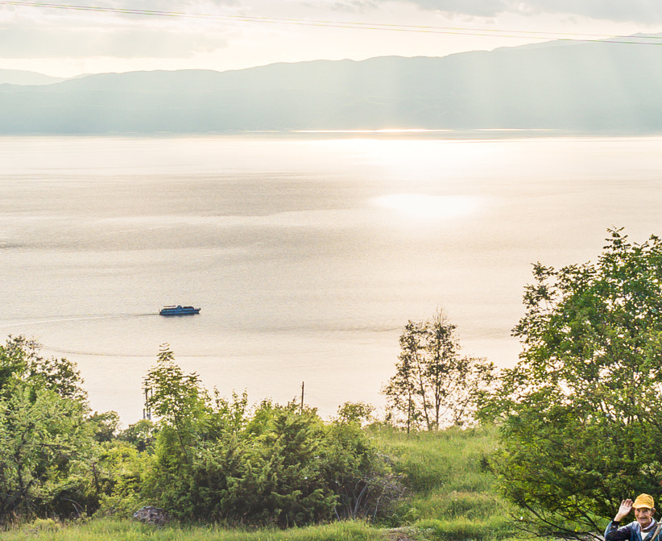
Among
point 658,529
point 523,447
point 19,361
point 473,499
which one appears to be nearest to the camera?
point 658,529

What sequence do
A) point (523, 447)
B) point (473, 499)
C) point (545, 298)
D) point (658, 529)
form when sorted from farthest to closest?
point (473, 499)
point (545, 298)
point (523, 447)
point (658, 529)

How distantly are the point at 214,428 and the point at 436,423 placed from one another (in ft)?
111

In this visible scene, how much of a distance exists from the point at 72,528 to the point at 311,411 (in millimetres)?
10337

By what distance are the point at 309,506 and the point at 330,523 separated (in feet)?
6.64

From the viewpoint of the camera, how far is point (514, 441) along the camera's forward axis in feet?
65.9

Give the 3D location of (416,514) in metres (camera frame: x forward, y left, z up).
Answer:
(33.31, -2.72, -7.80)

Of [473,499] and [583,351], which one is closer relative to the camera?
[583,351]

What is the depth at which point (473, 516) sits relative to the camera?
107 feet

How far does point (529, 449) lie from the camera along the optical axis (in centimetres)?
1936

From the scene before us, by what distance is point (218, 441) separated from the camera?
33836 mm

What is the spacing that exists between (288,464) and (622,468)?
55.5ft

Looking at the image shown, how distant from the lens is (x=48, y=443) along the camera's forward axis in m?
35.9

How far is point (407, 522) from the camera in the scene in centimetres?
3251

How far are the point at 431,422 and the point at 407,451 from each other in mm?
30694

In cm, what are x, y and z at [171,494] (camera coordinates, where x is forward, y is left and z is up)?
(3294, 504, -712)

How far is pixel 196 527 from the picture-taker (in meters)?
31.3

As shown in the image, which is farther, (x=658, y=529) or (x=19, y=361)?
(x=19, y=361)

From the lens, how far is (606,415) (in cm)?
1884

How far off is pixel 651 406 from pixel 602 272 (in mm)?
4840

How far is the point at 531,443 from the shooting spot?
19.5m

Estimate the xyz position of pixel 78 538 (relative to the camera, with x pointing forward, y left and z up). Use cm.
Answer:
(2806, 686, -731)
